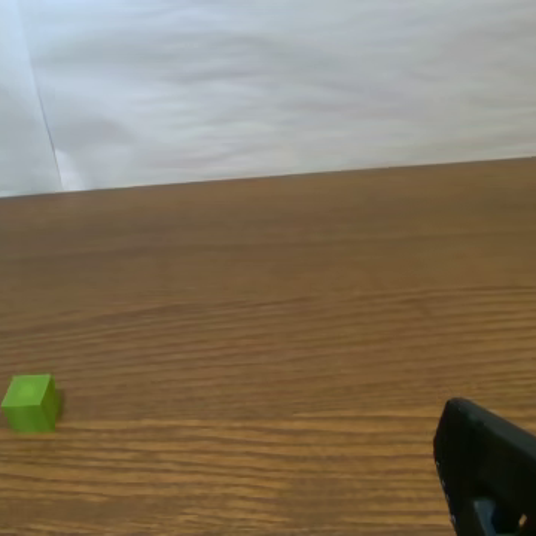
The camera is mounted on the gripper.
How far left/right must the TCP travel to sit in line with the green cube (cm)?
Answer: 11.4 cm left, approximately.
How far should I advance the hand so its fingertips are level with the green cube (cm)?
Answer: Around 13.4 cm to go.
